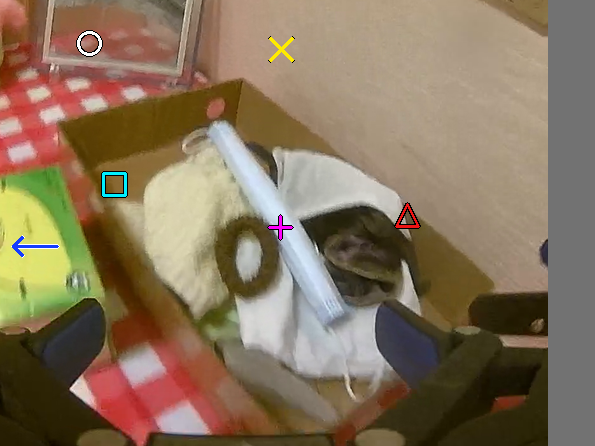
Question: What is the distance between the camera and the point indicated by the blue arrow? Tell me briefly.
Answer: Maybe 0.260 m.

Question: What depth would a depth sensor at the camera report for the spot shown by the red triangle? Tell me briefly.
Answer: About 0.398 m from the camera.

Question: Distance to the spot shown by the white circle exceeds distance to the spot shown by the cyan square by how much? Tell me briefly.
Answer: 0.110 m more distance.

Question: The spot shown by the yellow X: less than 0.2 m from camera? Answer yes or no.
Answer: no

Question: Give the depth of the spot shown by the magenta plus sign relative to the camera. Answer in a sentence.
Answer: That's 0.328 m.

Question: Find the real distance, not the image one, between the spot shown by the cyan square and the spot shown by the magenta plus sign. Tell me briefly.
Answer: Roughly 0.197 m.

